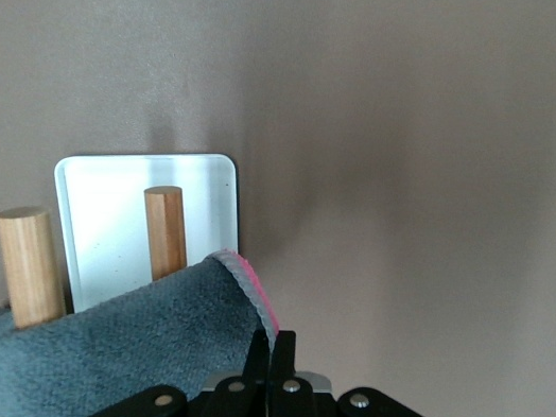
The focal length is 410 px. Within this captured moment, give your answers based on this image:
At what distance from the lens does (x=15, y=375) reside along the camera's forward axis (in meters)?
0.140

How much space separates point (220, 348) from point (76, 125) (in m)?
0.169

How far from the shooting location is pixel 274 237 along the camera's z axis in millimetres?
281

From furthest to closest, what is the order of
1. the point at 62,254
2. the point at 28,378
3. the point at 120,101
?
the point at 62,254 → the point at 120,101 → the point at 28,378

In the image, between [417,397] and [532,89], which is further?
[417,397]

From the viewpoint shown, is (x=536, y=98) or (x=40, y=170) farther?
(x=536, y=98)

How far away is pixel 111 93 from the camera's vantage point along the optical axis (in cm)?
24.6

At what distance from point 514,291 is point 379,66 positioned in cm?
20.7

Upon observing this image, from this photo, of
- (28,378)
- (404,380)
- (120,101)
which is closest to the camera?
(28,378)

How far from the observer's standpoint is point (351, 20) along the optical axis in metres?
0.249

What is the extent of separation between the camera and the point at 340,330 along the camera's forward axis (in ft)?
1.005

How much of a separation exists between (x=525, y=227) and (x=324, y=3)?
0.721ft

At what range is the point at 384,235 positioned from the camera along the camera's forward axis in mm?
290

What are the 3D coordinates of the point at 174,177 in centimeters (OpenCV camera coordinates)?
(-6.4, -1.9, 26.1)

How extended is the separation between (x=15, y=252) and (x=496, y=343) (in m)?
0.338

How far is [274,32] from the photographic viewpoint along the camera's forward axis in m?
0.246

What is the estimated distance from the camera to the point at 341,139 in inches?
10.57

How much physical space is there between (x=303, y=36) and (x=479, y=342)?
270mm

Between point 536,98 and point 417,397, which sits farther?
point 417,397

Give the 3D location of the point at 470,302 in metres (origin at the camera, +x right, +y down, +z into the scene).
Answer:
(0.150, 0.074, 0.314)

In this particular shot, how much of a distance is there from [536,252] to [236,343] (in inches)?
10.40

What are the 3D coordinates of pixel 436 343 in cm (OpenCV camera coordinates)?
(12.5, 10.6, 32.0)

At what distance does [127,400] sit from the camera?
11.3cm
